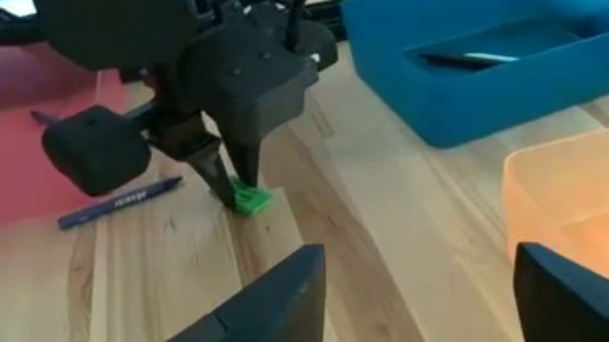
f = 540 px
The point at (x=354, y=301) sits 32 cm from the camera.
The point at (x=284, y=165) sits 43 cm from the camera.
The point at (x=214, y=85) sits 28 cm from the camera.
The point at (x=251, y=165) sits 37 cm from the camera.
